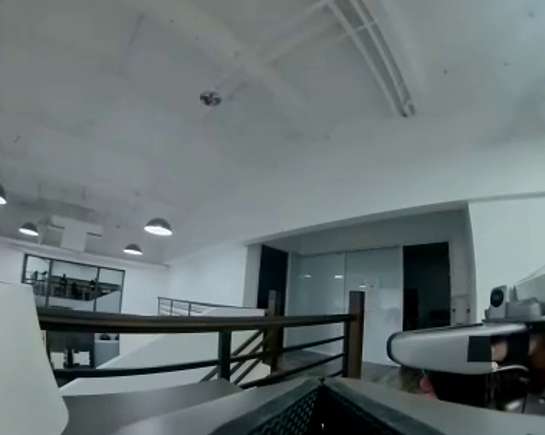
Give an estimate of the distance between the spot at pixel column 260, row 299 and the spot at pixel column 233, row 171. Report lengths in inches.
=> Best guess: 109.2 in.
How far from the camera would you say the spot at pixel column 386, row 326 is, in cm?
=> 348.2 cm from the camera.
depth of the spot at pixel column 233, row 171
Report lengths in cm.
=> Maybe 469.7 cm.
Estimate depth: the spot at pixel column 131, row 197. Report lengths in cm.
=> It's about 540.6 cm away.
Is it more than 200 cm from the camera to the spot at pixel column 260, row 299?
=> Yep.
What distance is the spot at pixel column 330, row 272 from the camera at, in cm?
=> I'd say 491.7 cm.
